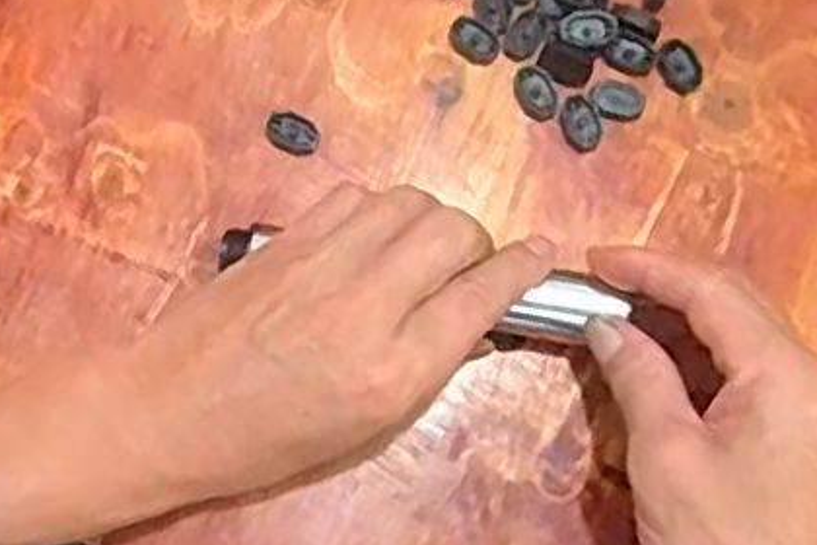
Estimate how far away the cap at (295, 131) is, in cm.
45.1
